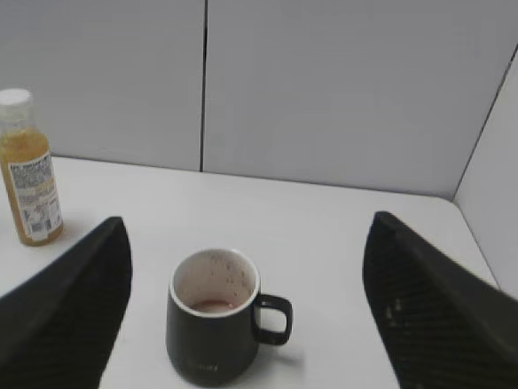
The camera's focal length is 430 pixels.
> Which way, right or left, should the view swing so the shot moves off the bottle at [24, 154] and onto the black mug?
right
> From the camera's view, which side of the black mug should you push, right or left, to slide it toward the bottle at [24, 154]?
right
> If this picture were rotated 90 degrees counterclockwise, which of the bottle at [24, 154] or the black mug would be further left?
the bottle
